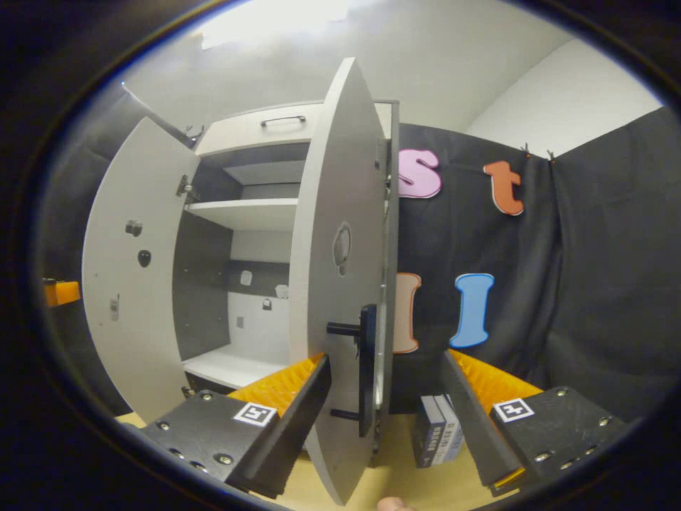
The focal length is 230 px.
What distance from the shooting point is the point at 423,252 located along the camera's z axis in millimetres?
687

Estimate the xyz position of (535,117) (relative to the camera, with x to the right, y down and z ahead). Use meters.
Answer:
(0.985, -0.882, 0.648)

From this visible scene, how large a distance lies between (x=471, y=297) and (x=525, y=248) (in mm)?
302

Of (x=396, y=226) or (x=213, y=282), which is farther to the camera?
(x=213, y=282)

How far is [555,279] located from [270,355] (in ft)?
3.51

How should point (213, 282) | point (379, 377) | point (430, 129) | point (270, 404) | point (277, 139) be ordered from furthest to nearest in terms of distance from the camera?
point (430, 129) → point (213, 282) → point (277, 139) → point (379, 377) → point (270, 404)

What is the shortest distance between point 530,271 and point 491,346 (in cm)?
35.2

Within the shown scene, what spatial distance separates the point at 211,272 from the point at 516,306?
1.02 meters

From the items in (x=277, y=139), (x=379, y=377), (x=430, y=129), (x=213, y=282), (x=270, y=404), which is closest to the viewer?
(x=270, y=404)

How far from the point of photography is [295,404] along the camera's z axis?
0.09 m

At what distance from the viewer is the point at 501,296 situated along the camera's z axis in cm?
64.0

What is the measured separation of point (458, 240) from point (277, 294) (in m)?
0.62

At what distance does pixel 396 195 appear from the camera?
38.1 centimetres

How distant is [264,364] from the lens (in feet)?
1.88

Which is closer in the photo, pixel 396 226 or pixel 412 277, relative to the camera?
pixel 396 226

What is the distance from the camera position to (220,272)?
64.2 centimetres

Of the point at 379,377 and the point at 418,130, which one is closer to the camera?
the point at 379,377

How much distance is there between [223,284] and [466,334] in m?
0.84

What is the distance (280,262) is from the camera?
2.265ft

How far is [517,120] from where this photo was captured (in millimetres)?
803

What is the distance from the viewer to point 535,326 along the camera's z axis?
1.891 ft

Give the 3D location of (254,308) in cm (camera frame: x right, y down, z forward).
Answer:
(-28.5, 18.9, 68.2)

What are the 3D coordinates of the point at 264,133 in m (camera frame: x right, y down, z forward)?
(-0.187, -0.309, 0.428)
